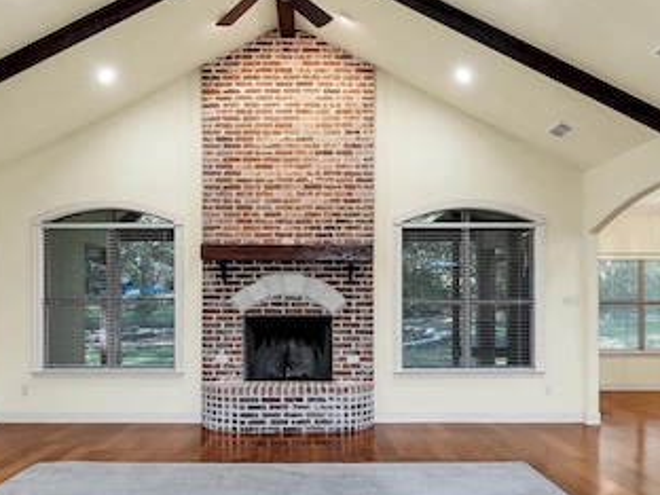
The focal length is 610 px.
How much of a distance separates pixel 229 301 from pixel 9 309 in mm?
2356

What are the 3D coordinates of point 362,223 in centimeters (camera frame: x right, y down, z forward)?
(36, -24, 658)

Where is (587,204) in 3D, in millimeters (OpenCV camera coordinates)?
(2758, -443, 6564)

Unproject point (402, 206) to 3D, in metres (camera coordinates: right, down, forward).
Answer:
(0.80, -0.42, 6.66)

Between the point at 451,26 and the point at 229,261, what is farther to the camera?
the point at 229,261

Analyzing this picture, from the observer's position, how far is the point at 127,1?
512cm

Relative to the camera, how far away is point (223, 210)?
659 cm

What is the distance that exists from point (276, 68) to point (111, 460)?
14.1 ft

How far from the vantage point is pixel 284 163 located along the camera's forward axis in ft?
21.9

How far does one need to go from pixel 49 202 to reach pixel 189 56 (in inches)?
84.6

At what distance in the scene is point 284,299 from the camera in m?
6.47

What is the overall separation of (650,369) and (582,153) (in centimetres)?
438

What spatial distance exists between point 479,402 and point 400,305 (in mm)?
1335

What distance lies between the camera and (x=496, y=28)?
4976 mm

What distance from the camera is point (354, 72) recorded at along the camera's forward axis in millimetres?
6796

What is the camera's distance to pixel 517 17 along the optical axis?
464 centimetres

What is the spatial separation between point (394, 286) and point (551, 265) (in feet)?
5.62

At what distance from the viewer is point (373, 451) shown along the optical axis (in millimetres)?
5118

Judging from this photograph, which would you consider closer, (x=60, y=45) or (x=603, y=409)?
(x=60, y=45)

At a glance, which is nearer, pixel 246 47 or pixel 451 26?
pixel 451 26

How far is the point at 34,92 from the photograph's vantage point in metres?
5.59
